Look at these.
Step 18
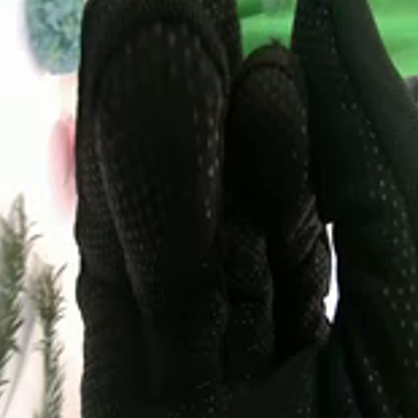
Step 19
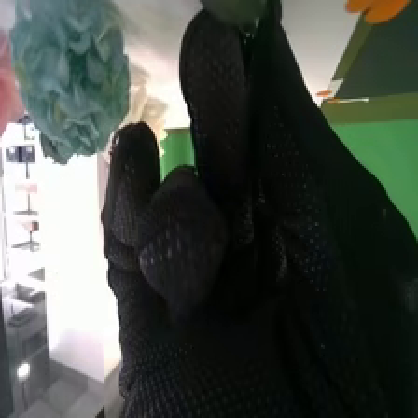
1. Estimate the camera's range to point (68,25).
From where the picture was taken, point (68,25) is about 74 mm away.
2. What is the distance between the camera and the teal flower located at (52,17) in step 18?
The z-distance from the camera to the teal flower located at (52,17) in step 18 is 209 mm.
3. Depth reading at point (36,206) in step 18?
The range from the camera to point (36,206) in step 18 is 224 mm.
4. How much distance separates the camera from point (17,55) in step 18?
Point (17,55) in step 18 sits 204 mm from the camera.
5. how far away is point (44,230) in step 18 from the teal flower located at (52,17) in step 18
The 3D distance between the teal flower located at (52,17) in step 18 and point (44,230) in step 18 comes to 89 mm.
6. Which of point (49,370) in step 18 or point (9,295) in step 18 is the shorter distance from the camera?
Of point (49,370) in step 18 and point (9,295) in step 18, nearest the camera position is point (9,295) in step 18.
